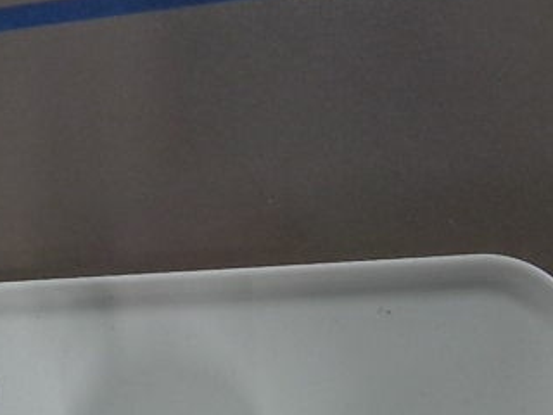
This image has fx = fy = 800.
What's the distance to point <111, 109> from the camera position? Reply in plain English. 0.317 m or so.
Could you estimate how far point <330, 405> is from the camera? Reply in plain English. Approximately 0.293 m.
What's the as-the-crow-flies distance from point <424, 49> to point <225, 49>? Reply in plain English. Roughly 0.075 m in a straight line.
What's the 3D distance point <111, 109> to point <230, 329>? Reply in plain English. Looks like 0.100 m.
